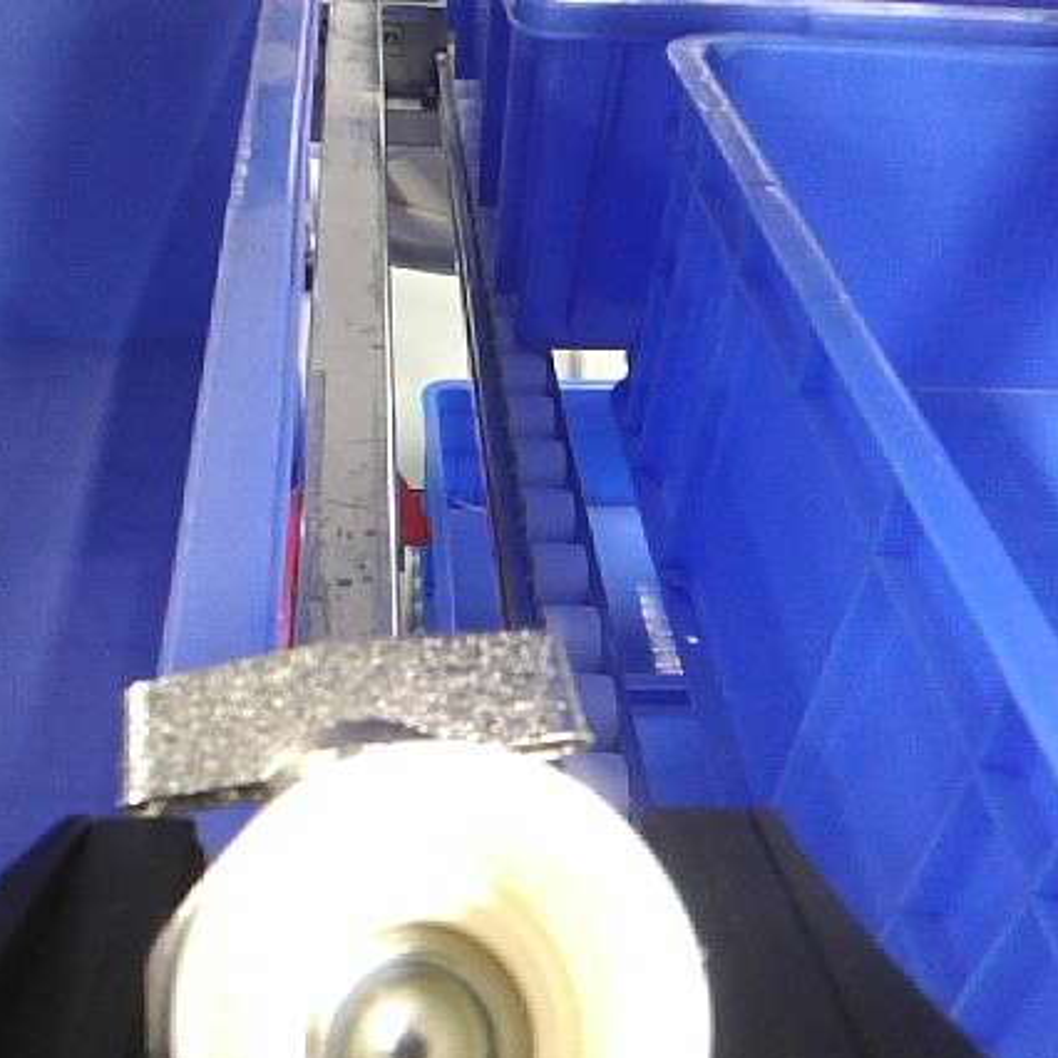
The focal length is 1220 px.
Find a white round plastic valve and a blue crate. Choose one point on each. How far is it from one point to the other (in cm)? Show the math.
White round plastic valve: pixel (440, 949), depth: about 8.8 cm
Blue crate: pixel (927, 445), depth: about 27.6 cm
Offset in the image plane: about 12.6 cm
Depth offset = 27.6 - 8.8 = 18.8 cm
Straight-line distance = sqrt(offset in the image plane^2 + depth offset^2) = sqrt(12.6^2 + 18.8^2) = 22.6 cm
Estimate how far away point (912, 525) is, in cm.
26.7
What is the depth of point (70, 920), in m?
0.096
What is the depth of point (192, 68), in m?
0.473
